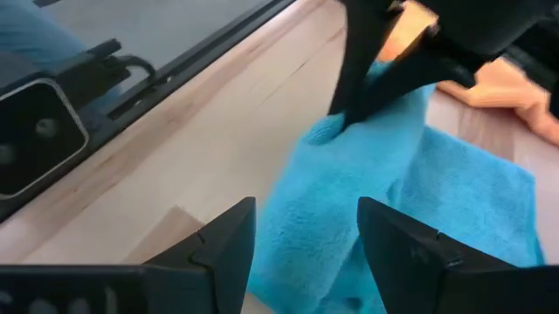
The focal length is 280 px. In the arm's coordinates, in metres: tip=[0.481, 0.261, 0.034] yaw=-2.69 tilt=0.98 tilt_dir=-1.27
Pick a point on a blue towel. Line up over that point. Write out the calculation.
Blue towel: pixel (323, 227)
Going straight down, the gripper lands at: (293, 226)
Offset right in the picture ~ 0.013 m
Offset up in the picture ~ -0.001 m
Picture right, in the arm's axes = (cos(yaw), sin(yaw)) = (cos(-2.69), sin(-2.69)) = (-0.900, -0.436)
Picture up, in the arm's axes = (-sin(yaw), cos(yaw)) = (0.436, -0.900)
Move = offset right * picture right + offset up * picture up = 0.013 * (-0.900, -0.436) + (-0.001) * (0.436, -0.900) = (-0.012, -0.005) m
Target = tip + move = (0.481, 0.261) + (-0.012, -0.005) = (0.469, 0.256) m
Distance to move = sqrt((-0.012)**2 + (-0.005)**2) = 0.013 m
Lined up already (within 0.02 m)? 0.013 < 0.02, so yes
